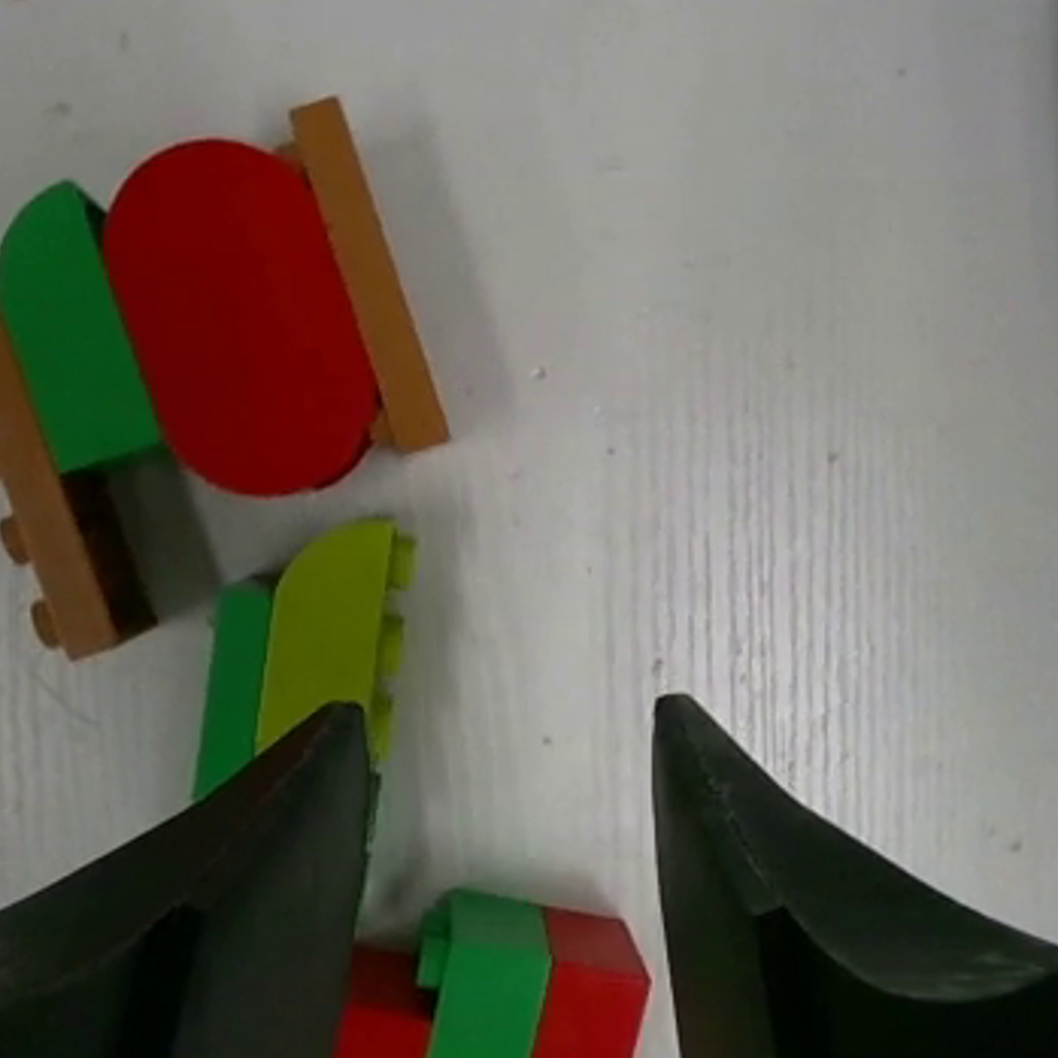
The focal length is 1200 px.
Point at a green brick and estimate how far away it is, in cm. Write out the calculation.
Pixel: (50, 280)
Opposite edges: (33, 199), (105, 462)
Size in the image = sqrt((105 - 33)^2 + (462 - 199)^2) = 273 px
Real size ≈ 4.7 cm
Distance = focal length * real size / size in the image = 1200 * 4.7 / 273 = 20.7 cm
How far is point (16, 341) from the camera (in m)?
0.21
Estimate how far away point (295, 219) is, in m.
0.21
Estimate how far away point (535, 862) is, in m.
0.25
